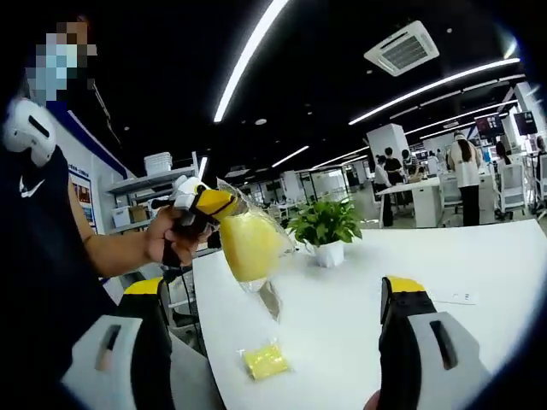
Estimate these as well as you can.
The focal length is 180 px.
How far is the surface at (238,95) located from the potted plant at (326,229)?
256.9 cm
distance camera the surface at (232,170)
566.9 cm
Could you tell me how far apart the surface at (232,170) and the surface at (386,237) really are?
530.8 cm
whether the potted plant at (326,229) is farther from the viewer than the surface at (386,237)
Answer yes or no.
no
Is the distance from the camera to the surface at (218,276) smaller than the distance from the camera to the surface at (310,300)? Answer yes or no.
no
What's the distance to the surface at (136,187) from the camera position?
203.6 cm
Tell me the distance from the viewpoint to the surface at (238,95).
241.9 cm
